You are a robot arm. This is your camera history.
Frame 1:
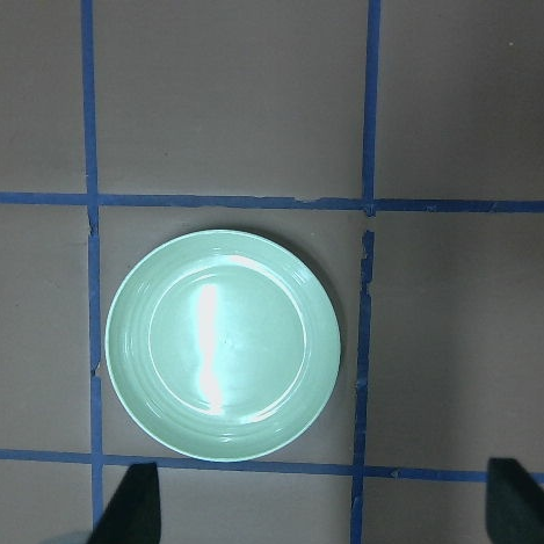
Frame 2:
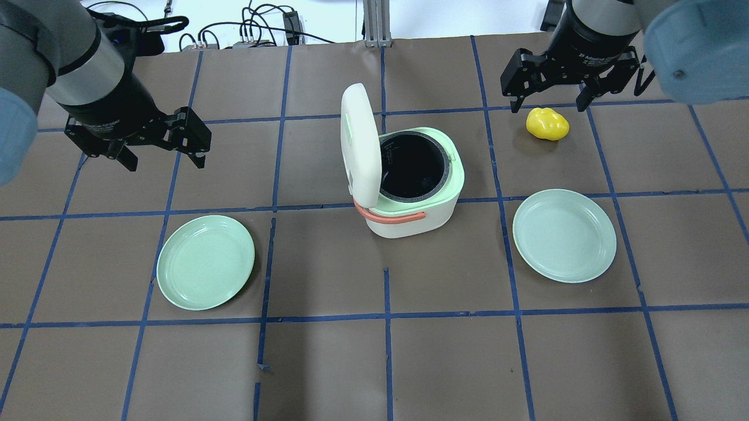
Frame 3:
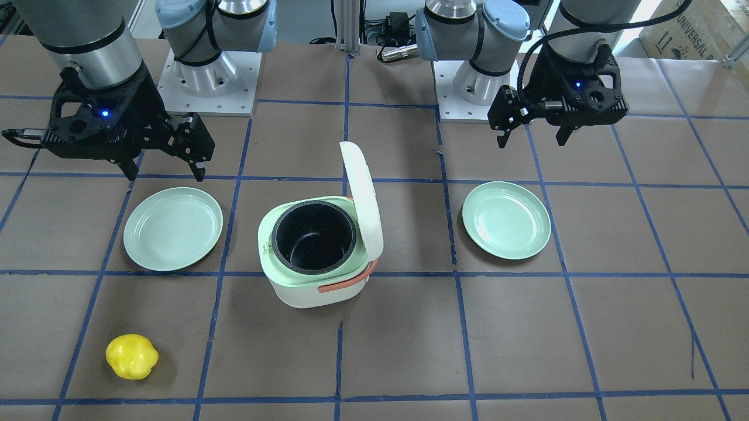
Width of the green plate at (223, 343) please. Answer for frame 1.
207 mm

